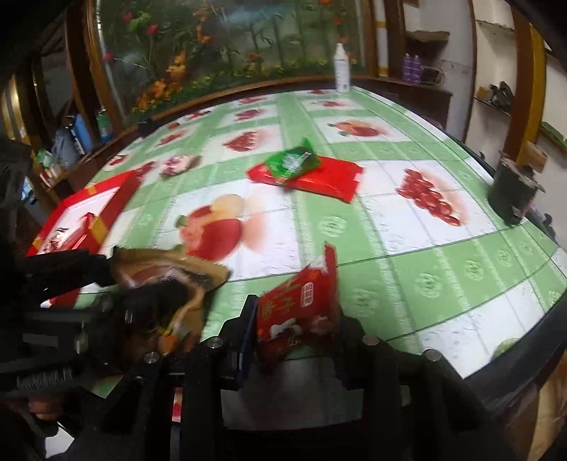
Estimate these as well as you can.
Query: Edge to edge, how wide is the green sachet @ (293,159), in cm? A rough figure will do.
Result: 5 cm
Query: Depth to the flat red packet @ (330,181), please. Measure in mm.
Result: 192 mm
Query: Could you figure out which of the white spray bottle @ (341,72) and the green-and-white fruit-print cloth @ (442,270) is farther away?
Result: The white spray bottle
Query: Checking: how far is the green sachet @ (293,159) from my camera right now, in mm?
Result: 191 mm
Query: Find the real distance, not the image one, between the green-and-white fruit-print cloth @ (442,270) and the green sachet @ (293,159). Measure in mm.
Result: 157 mm
